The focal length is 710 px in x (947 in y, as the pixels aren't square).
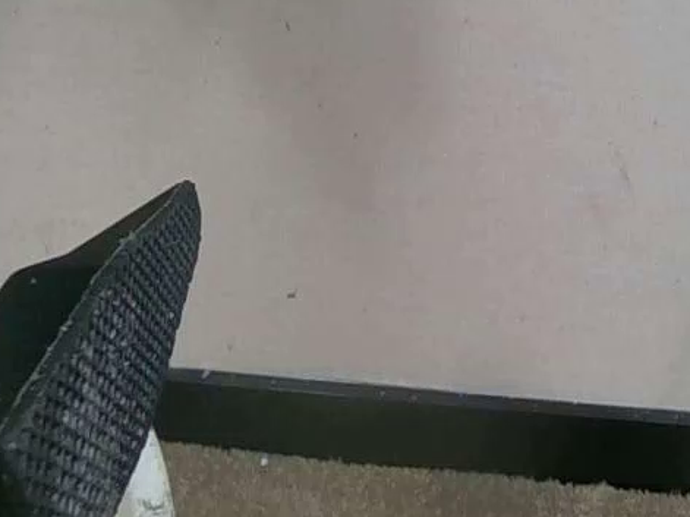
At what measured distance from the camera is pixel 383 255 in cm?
51.2

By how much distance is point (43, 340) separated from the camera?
97 mm

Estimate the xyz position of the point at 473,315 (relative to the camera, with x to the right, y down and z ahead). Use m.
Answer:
(0.097, 0.032, 0.522)

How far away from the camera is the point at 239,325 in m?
0.56

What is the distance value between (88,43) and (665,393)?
0.45 m

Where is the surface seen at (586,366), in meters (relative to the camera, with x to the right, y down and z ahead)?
(0.184, 0.062, 0.526)

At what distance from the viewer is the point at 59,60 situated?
1.585 ft

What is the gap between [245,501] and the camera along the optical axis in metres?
0.55

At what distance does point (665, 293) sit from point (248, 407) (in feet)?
1.05

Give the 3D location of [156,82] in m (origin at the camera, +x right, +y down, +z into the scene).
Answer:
(-0.122, -0.087, 0.481)

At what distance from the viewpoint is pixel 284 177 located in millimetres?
497

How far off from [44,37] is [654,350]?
45.5 cm

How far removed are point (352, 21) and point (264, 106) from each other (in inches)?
2.97

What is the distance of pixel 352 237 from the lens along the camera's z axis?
0.51m

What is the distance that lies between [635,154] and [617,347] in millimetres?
123

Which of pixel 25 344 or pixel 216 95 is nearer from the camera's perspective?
pixel 25 344

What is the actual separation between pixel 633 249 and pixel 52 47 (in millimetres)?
404

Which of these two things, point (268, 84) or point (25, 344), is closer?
point (25, 344)

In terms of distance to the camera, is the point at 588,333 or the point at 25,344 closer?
the point at 25,344

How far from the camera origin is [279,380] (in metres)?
0.57

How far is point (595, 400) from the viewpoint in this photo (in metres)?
0.54
